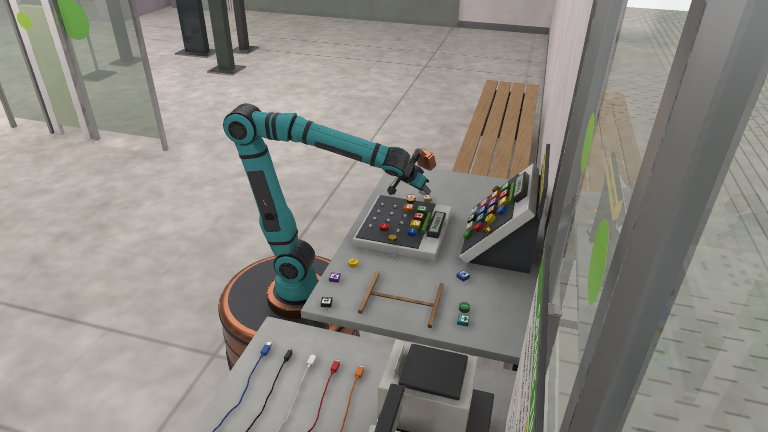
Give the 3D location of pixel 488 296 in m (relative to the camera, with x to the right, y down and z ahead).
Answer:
(0.320, 0.247, 1.637)

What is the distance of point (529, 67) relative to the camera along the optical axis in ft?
21.244

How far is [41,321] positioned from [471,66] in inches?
206.08

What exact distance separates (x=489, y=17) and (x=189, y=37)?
13.908 ft

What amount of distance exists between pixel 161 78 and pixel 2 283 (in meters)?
3.535

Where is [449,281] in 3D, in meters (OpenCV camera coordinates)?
(0.208, 0.208, 1.695)

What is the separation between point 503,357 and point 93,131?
4.295 metres

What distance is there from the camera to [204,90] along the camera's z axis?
5.648m

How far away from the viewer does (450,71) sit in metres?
6.303

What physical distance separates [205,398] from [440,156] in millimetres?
2730

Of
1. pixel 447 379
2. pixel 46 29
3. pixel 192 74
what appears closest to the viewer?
pixel 447 379

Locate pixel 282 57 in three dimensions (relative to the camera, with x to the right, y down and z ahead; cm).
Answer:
(-126.9, -198.1, 668.1)

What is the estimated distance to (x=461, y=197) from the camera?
213.5 centimetres

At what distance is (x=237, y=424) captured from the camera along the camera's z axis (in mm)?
1282

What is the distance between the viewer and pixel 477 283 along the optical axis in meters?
1.688

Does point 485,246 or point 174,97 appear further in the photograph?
point 174,97

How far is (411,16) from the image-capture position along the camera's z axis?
26.865 ft

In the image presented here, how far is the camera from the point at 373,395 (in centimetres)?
135.8

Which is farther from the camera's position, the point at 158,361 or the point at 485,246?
the point at 158,361

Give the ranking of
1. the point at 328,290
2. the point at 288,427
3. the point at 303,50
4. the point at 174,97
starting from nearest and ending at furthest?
the point at 288,427
the point at 328,290
the point at 174,97
the point at 303,50

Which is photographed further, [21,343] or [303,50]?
[303,50]

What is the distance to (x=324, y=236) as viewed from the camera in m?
3.424

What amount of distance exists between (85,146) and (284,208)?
328.9 centimetres
